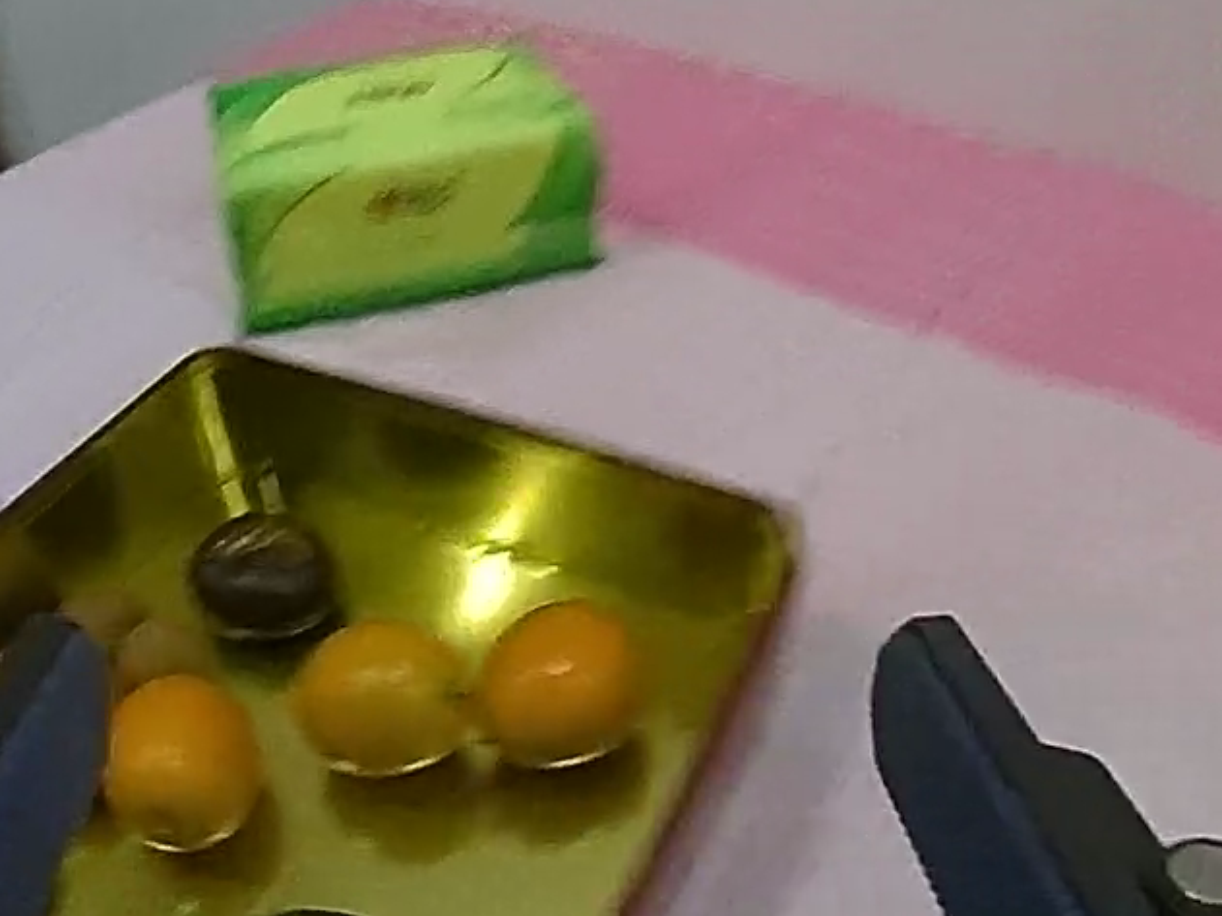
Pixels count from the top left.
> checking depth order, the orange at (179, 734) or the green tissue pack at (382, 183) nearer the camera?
The orange is closest.
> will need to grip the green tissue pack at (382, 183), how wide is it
12.9 cm
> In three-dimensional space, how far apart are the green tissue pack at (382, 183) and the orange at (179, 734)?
It's about 21.2 cm.
